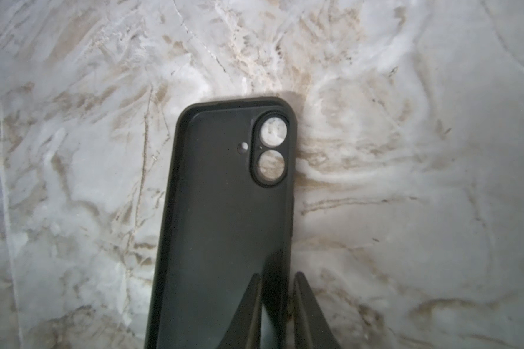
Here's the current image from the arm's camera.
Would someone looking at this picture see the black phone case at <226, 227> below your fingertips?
no
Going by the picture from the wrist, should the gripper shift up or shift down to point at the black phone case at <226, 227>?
up
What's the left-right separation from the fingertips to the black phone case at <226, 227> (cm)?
2.8 to the left
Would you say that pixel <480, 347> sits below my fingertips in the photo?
yes
